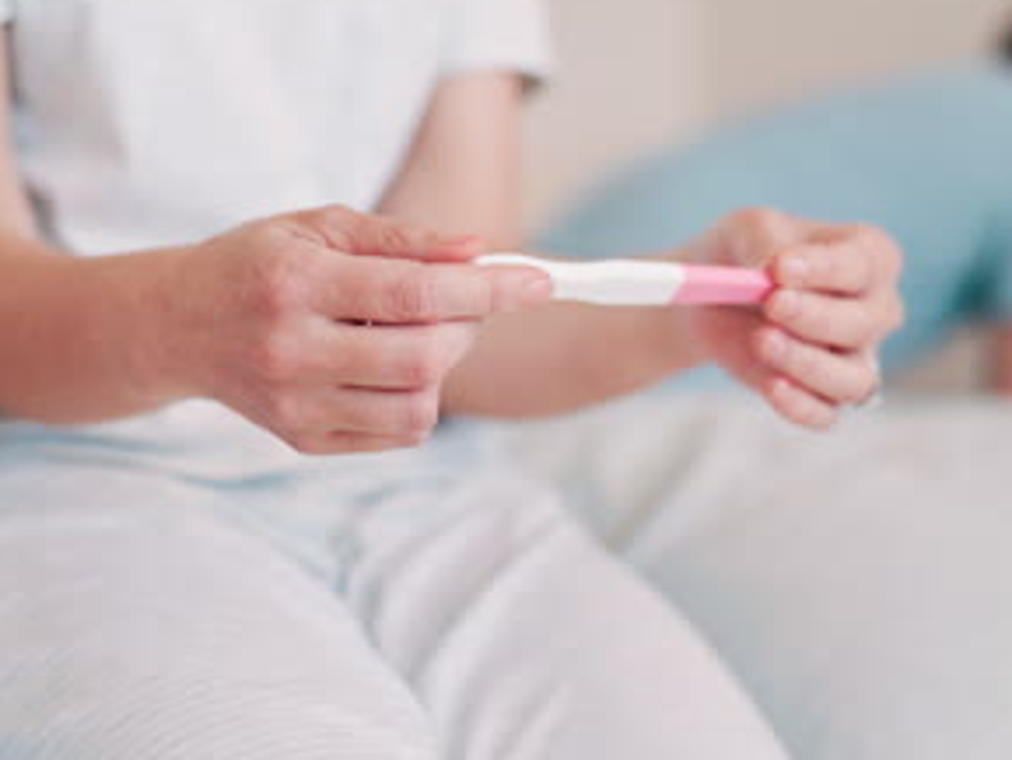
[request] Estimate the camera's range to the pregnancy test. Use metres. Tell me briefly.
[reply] Close to 1.00 m.
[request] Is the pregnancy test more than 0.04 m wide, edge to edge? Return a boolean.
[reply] False
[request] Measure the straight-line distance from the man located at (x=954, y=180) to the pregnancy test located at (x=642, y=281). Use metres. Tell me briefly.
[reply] That's roughly 1.26 m.
